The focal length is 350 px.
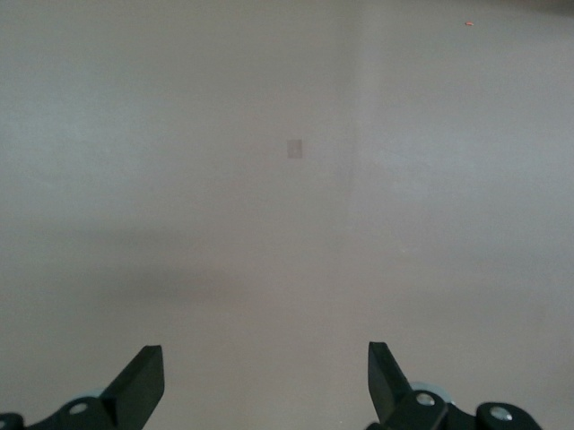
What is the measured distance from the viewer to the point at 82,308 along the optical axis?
1.862ft

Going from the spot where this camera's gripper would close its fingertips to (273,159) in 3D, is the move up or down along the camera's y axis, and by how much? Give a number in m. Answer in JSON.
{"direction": "up", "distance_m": 0.157}

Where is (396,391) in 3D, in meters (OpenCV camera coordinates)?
(0.035, 0.057, 0.114)

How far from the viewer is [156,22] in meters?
0.533

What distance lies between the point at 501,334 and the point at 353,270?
28.7cm

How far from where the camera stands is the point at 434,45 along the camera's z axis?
55.2 centimetres

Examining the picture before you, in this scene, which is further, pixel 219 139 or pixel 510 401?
pixel 510 401

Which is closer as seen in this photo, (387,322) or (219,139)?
(219,139)

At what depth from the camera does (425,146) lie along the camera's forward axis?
1.856 feet

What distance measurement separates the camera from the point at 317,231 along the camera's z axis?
1.872 feet

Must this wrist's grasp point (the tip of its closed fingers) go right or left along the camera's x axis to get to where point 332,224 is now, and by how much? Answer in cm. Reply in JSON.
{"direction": "right", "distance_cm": 8.0}

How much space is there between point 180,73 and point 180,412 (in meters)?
0.563

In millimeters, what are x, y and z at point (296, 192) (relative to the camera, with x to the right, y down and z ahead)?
(11, -43, 564)

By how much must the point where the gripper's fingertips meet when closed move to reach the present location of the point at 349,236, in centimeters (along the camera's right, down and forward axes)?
(10.8, -3.4, 40.9)

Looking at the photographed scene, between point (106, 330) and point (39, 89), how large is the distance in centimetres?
39.8

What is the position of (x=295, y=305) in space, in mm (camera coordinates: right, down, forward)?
(10, 144, 580)

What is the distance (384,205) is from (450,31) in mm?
297

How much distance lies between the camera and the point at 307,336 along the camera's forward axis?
585 millimetres

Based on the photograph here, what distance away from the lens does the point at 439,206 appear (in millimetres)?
575

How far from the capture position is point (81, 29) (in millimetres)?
530

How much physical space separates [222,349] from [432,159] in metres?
0.471

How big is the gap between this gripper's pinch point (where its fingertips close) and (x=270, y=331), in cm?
43.7

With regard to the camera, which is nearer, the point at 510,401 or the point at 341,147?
the point at 341,147

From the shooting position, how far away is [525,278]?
0.591 meters

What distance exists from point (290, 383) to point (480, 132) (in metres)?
0.528
